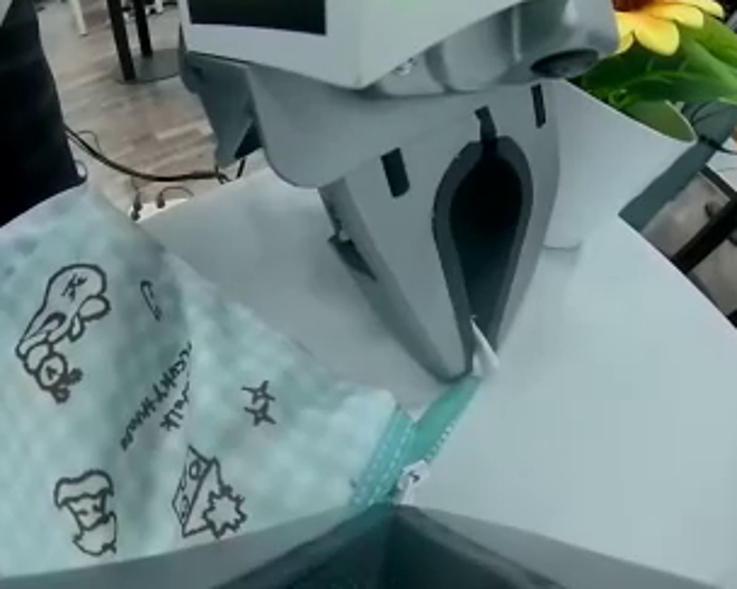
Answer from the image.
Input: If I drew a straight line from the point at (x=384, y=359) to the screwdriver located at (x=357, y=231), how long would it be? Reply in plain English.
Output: No screwdriver in view, so I can't say.
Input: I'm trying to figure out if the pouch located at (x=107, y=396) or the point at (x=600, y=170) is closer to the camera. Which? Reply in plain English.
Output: Of the pouch located at (x=107, y=396) and the point at (x=600, y=170), the lower depth value goes to the pouch located at (x=107, y=396).
